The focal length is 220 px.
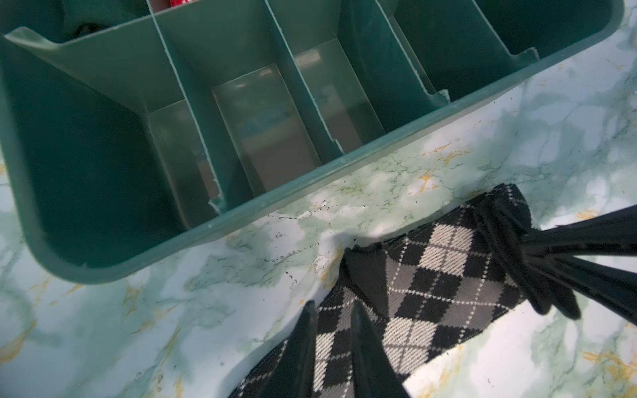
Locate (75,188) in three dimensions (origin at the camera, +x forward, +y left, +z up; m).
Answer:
(0.103, 0.118, -0.002)

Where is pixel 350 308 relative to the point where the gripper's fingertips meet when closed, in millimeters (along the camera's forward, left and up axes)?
(62, -14, -30)

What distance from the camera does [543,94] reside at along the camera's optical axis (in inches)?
8.21

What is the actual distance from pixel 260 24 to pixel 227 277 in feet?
0.555

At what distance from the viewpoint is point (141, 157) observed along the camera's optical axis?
0.509ft

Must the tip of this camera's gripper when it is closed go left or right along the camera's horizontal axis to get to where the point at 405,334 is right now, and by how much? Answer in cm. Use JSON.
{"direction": "right", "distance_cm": 5.2}

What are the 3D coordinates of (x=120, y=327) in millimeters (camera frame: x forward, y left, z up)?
(153, 146, -92)

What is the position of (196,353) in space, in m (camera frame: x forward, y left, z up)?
(0.154, 0.093, -0.109)

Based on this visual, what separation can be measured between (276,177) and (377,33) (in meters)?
0.118

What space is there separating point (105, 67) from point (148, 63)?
2.1 cm

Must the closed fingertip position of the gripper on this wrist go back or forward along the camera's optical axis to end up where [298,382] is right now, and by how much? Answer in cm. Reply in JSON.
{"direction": "back", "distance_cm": 3.7}

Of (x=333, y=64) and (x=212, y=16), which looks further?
(x=333, y=64)

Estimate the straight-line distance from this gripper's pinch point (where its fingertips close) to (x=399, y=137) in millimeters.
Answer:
77

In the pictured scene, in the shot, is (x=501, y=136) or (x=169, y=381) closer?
(x=169, y=381)

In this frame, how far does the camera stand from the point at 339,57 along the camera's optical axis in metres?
0.200

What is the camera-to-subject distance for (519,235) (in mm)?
149

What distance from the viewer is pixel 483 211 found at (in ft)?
0.546

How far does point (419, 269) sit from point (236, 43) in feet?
0.658

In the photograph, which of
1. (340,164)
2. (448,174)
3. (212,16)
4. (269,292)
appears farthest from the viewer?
(448,174)

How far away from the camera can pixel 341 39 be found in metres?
0.194

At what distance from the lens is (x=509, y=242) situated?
0.509 feet

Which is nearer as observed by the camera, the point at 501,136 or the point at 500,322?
the point at 500,322

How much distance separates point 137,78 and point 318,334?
0.202 m

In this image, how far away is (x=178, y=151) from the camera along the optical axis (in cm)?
17.5

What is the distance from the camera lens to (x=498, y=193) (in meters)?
0.167

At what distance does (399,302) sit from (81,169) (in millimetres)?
196

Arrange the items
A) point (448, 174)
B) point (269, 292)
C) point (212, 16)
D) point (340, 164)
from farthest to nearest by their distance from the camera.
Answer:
point (448, 174) → point (269, 292) → point (212, 16) → point (340, 164)
